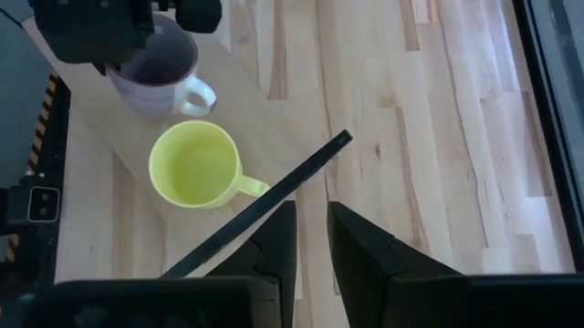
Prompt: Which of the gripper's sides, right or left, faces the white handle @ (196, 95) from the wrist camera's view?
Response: left

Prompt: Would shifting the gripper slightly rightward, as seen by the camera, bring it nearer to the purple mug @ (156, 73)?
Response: no

